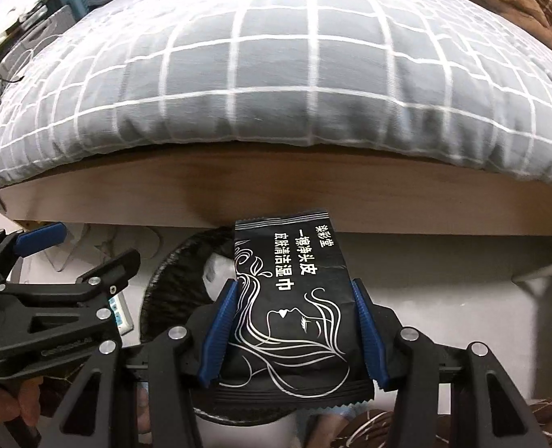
the packet at (290,308) depth estimate ... 0.100 meters
closest between pixel (411,344) and pixel (163,96) ... Pixel (411,344)
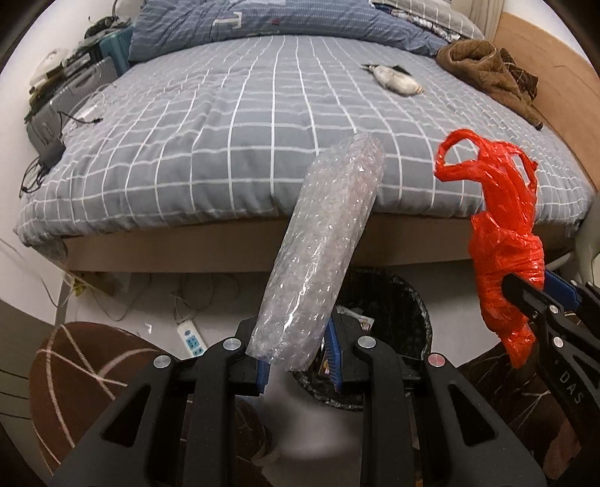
the bed at (225,123) depth estimate ... 0.242 meters
closest between pixel (123,159) and pixel (268,308) ... Pixel (268,308)
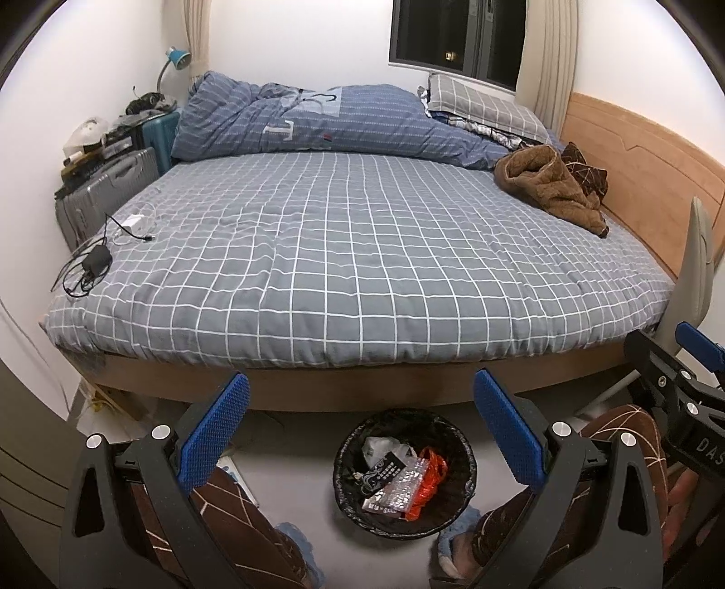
the bed at (363,254) depth estimate ... 0.492 meters
closest between the white charger at (132,224) and the teal suitcase at (159,131) ... The white charger
